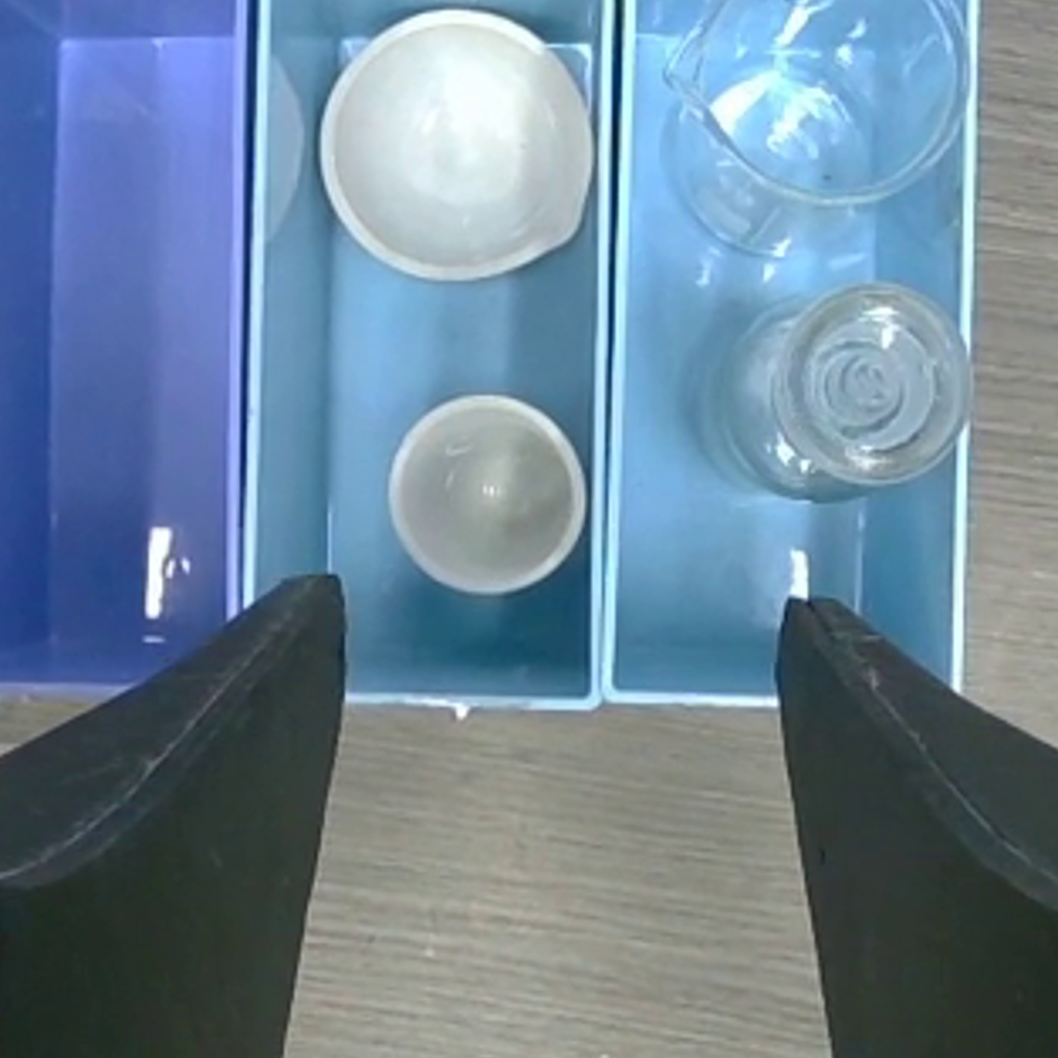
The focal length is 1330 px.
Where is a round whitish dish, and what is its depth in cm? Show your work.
Pixel: (458, 153)
Edges: (458, 11), (458, 278)
Span in the image = 278 - 11 = 267 px
Physical span ≈ 6.4 cm
Distance from the camera = focal length · physical span / span in the image = 1330 · 6.4 / 267 = 31.9 cm
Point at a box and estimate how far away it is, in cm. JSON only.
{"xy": [69, 430], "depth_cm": 34.2}
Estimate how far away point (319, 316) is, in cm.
33.2
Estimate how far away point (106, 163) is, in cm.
34.4
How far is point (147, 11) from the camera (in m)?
0.328
